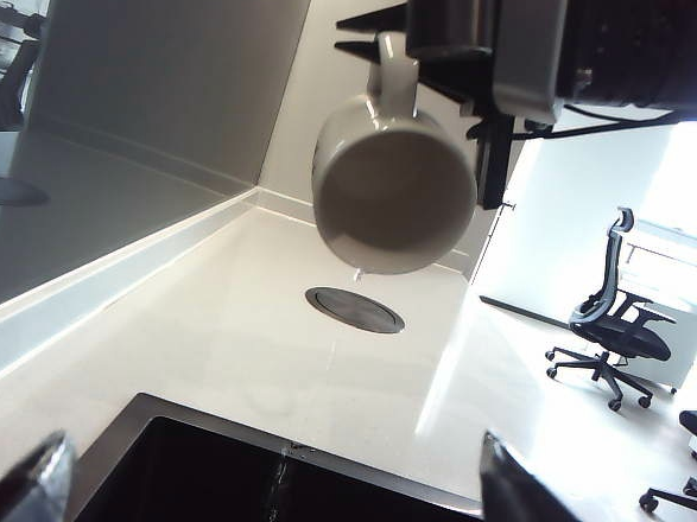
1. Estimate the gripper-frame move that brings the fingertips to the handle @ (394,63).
4.2cm to the right, 2.4cm up, 22.3cm forward
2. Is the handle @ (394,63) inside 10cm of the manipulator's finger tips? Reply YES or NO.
NO
